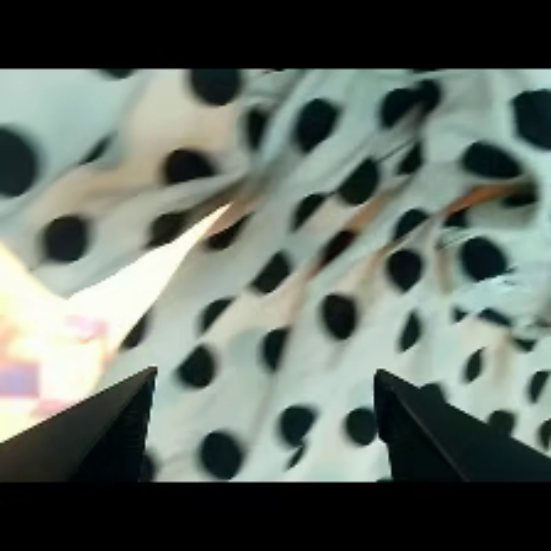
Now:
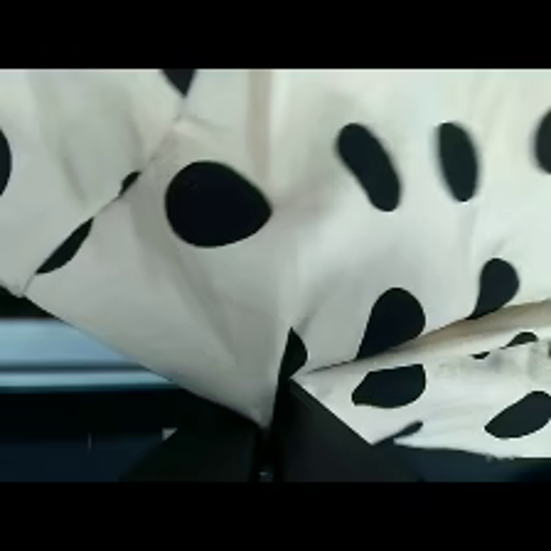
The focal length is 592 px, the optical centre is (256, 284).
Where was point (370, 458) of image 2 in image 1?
on the gripper
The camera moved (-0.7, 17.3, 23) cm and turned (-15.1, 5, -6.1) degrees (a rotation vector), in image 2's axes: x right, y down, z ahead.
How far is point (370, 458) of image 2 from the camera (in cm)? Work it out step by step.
Match in image 1: it moves with the camera, so can't triangulate
Estimated depth ≈ 11.0 cm
